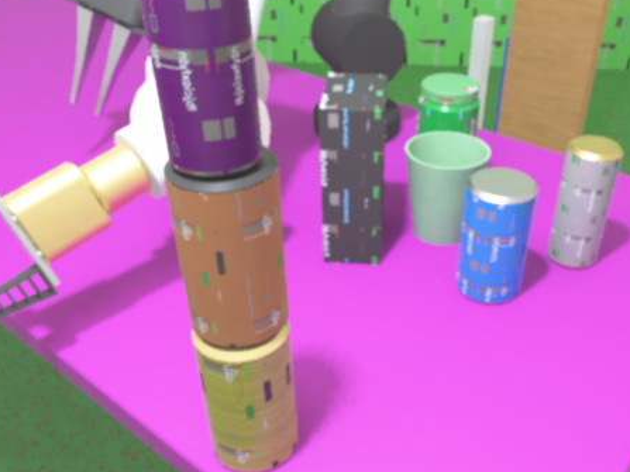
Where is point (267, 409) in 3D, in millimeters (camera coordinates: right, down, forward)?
(-33, 120, 468)

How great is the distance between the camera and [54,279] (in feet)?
1.891

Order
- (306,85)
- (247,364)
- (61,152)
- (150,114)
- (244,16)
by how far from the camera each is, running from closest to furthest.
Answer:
(244,16) → (247,364) → (150,114) → (61,152) → (306,85)

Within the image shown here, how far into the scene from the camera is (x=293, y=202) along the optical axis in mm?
841

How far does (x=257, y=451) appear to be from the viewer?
487 mm

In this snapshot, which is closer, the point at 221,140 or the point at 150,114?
the point at 221,140

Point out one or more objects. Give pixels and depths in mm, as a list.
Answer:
- can [250, 402]: 459 mm
- cup [441, 185]: 699 mm

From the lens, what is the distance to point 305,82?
46.51 inches

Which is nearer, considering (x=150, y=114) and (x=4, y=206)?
(x=4, y=206)

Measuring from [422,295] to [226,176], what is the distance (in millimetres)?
352

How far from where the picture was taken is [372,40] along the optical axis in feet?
2.925

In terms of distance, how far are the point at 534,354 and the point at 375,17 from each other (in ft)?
1.613

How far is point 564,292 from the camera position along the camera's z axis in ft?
2.209

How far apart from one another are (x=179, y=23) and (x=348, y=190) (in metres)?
0.366

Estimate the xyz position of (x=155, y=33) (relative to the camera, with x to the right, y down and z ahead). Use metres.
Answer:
(-0.076, -0.097, 0.338)

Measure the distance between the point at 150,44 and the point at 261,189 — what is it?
9.4cm

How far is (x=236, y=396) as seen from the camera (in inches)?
17.94

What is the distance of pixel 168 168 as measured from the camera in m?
0.393
